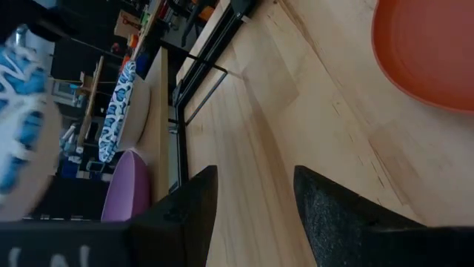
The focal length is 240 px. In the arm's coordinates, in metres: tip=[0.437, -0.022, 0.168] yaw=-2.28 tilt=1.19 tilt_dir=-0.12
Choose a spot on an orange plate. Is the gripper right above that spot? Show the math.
Orange plate: pixel (422, 28)
Going straight down, the gripper lands at: (422, 220)
Offset right in the image: about 0.065 m
Offset up in the image: about 0.158 m
Image right, in the arm's axes = (cos(yaw), sin(yaw)) = (cos(-2.28), sin(-2.28)) = (-0.651, -0.759)
Image up, in the arm's axes = (-sin(yaw), cos(yaw)) = (0.759, -0.651)
Move = offset right * image right + offset up * image up = 0.065 * (-0.651, -0.759) + 0.158 * (0.759, -0.651) = (0.078, -0.152) m
Goal = tip + move = (0.437, -0.022) + (0.078, -0.152) = (0.515, -0.174) m
Distance to move = sqrt(0.078^2 + (-0.152)^2) = 0.171 m
Lined up (within 0.02 m)? 0.171 >= 0.02, so no
